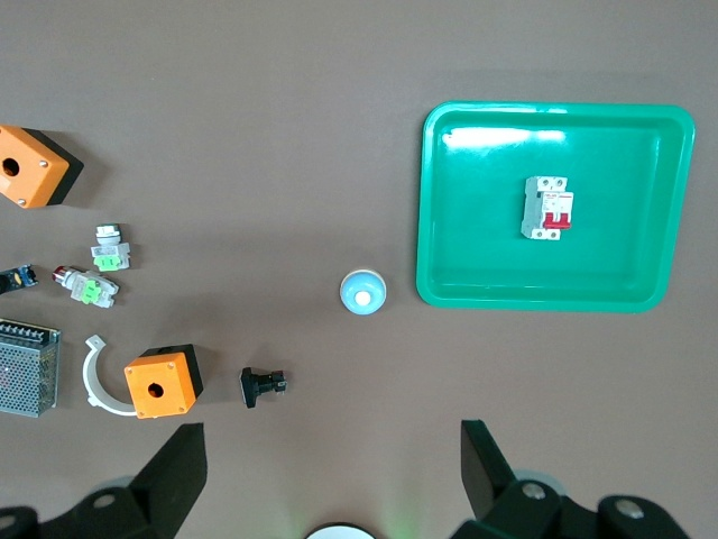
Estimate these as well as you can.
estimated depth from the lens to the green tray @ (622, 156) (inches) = 22
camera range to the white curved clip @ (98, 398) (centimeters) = 64
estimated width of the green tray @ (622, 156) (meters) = 0.33
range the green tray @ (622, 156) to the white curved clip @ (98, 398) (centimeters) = 81
